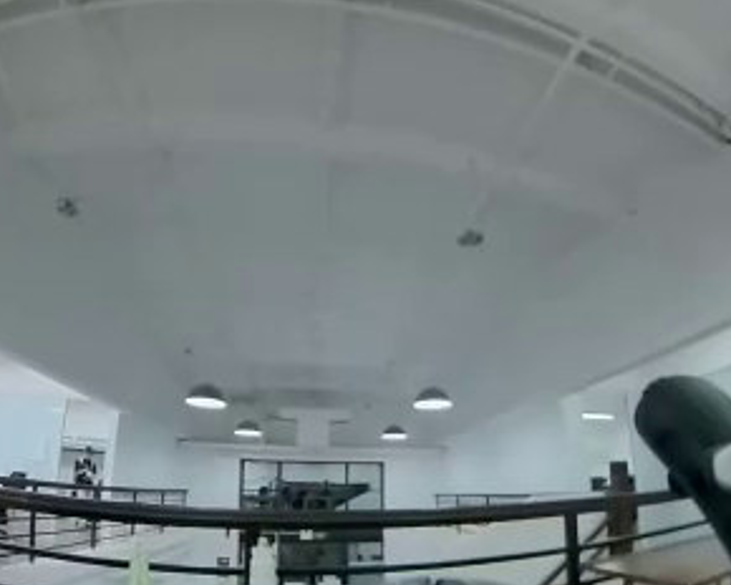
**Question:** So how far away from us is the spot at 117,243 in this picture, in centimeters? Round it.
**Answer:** 411

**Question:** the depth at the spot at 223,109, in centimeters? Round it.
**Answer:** 287

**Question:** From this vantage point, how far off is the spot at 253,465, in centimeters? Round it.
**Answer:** 746

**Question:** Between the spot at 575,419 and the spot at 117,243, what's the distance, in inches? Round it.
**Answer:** 239

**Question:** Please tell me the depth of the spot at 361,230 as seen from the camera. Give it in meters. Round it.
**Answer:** 4.06

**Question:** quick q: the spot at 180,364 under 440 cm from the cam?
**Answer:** no

